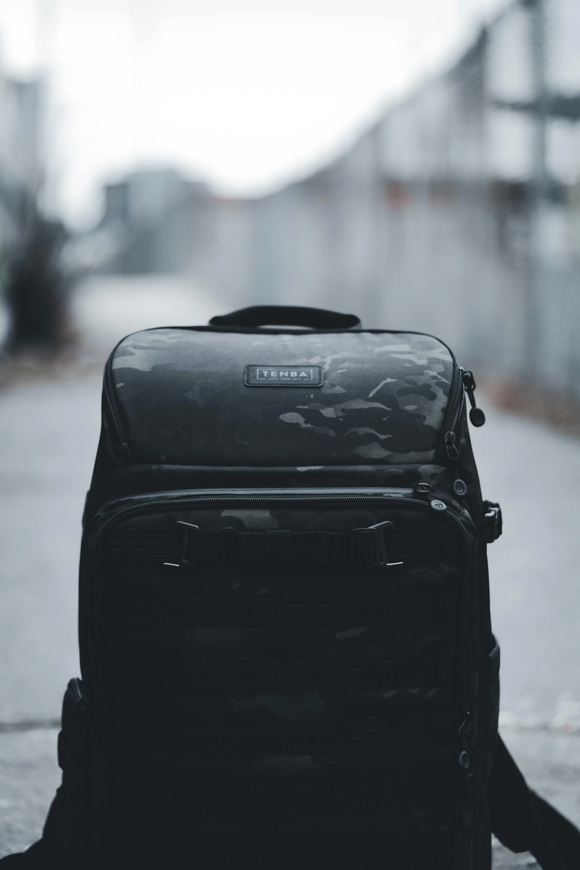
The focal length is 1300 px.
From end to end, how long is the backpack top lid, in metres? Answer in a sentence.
Measured end to end, the backpack top lid is approximately 0.263 m.
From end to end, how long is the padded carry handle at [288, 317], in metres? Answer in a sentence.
Measured end to end, the padded carry handle at [288, 317] is approximately 0.128 m.
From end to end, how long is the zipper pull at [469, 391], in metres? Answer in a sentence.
Measured end to end, the zipper pull at [469, 391] is approximately 0.047 m.
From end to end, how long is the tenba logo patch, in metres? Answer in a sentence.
Measured end to end, the tenba logo patch is approximately 0.062 m.
